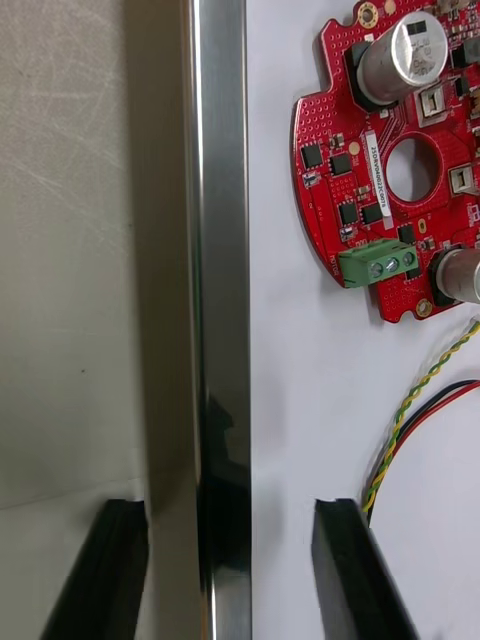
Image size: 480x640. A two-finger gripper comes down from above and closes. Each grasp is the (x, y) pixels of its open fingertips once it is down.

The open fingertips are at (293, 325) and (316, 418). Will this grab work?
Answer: No

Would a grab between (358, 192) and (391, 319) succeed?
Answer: Yes

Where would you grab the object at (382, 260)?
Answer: [[365, 205], [383, 309]]

